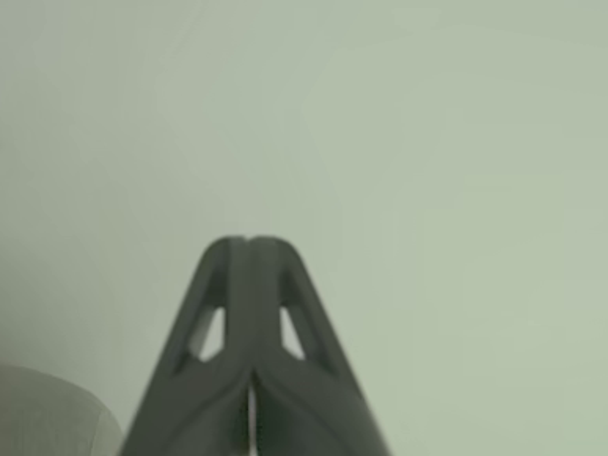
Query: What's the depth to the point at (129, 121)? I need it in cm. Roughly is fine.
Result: 79
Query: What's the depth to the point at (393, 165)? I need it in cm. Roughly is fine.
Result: 82
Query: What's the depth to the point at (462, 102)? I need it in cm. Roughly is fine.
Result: 79
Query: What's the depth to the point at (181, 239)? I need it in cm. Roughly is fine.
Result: 87
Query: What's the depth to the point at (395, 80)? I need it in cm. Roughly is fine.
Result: 78
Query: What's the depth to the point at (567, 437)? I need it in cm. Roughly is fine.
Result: 103
